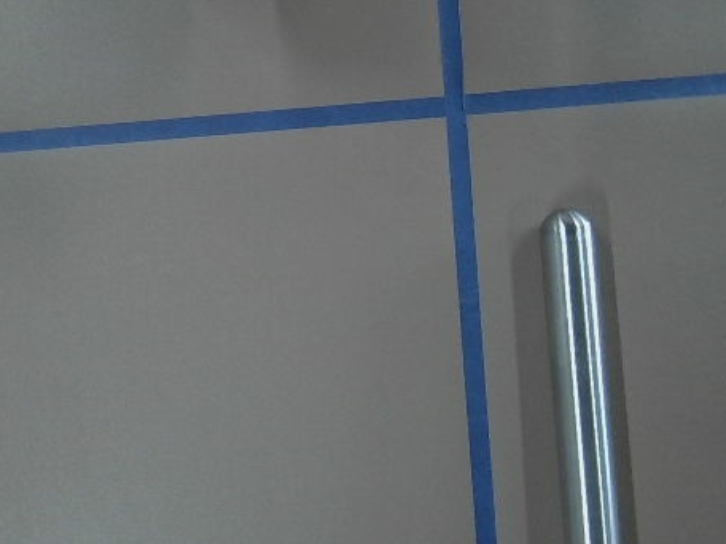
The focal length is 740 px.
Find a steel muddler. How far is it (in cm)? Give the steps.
Location: (581, 401)
Edges: (557, 426), (613, 422)
Apparent size = √((613 − 557)² + (426 − 422)²) = 56 px
Physical size ≈ 2.5 cm
Depth = focal length × physical size ÷ apparent size = 740 × 2.5 ÷ 56 = 33.0 cm
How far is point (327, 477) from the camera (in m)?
0.361
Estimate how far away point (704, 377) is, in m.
0.352
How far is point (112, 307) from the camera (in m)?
0.364
